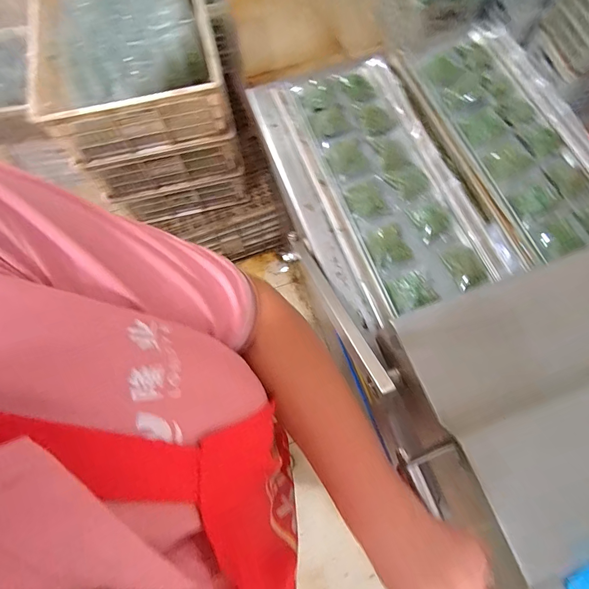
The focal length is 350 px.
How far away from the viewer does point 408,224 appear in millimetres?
641

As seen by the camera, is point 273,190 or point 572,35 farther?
point 572,35

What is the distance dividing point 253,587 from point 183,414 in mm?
113

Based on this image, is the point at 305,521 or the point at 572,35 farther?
the point at 572,35

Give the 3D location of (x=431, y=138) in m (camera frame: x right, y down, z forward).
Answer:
(0.288, -0.328, 0.728)

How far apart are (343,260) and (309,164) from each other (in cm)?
20.4

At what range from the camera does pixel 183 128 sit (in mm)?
919

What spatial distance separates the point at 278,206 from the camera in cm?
128.7

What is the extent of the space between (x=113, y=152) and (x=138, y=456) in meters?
0.99

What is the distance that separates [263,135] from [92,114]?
1.334 ft

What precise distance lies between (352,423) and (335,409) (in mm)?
19

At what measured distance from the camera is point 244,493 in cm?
22.4

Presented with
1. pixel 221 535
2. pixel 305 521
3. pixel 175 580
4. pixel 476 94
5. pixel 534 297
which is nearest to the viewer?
pixel 175 580

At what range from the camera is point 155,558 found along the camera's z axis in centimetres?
15.2

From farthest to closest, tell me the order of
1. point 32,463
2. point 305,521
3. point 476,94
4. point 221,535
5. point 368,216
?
point 305,521 → point 476,94 → point 368,216 → point 221,535 → point 32,463

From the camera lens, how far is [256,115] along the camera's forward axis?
0.80 m

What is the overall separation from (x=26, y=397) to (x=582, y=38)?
2.17 meters

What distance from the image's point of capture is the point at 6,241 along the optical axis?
0.461 feet

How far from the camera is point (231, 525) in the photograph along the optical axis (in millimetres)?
205

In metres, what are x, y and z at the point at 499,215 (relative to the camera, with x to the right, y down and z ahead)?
(0.386, -0.149, 0.655)

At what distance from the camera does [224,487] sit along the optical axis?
0.678 feet

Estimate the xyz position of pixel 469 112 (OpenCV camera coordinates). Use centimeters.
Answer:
(37.1, -38.5, 73.6)

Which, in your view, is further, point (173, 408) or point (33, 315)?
point (173, 408)
